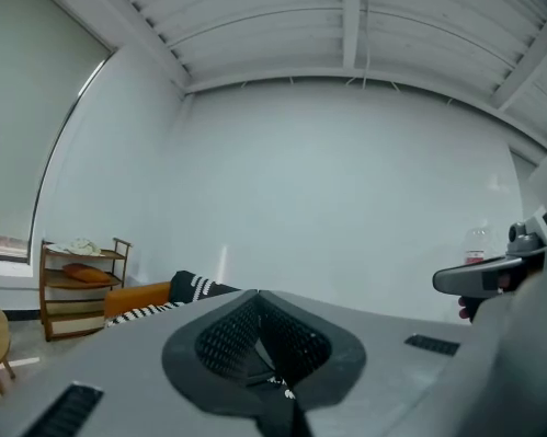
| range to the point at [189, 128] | 1.71 m |
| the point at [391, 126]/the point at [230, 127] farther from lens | the point at [230, 127] |
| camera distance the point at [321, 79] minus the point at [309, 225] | 0.27 m |
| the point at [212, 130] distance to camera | 1.62 m |
